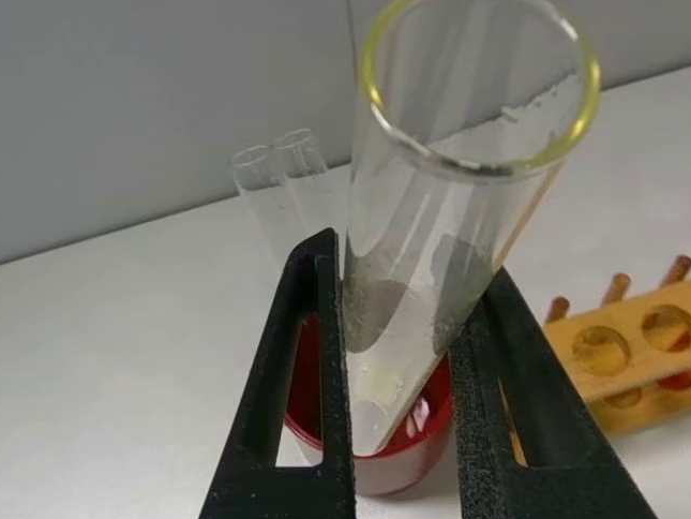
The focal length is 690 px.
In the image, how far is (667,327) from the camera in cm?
29.2

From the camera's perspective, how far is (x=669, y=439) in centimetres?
34.5

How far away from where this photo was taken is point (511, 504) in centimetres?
7.6

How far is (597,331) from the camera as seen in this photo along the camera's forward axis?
0.289 meters

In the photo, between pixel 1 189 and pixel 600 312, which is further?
pixel 1 189

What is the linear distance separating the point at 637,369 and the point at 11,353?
0.347 meters

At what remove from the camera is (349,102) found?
16.48 inches

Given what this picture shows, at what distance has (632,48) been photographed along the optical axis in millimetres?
450

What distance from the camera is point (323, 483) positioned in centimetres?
8.0

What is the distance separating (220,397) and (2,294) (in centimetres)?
16.7

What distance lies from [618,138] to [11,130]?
0.363m

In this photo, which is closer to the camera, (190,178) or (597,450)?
(597,450)

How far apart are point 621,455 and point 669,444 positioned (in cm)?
2.4

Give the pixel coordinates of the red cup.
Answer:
[391, 453]

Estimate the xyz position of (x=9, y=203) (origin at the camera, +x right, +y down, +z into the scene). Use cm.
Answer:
(-20.1, -3.4, 40.8)

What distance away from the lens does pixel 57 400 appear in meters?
0.392

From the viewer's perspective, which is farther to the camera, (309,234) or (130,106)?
(309,234)

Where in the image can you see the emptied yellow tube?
[450, 207]

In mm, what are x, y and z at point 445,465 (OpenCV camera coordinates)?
(51, 105, 349)
